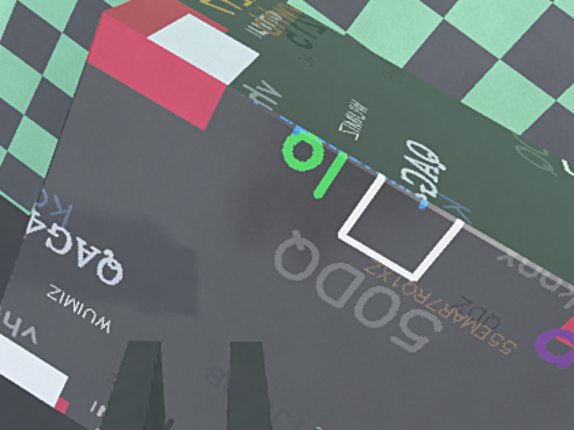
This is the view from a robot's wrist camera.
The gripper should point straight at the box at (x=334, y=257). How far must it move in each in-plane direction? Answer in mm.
right: 31 millimeters and up: 16 millimeters

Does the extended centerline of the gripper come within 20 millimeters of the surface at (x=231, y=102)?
no

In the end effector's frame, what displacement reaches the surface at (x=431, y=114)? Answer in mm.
right: 62 millimeters, up: 36 millimeters and forward: 65 millimeters

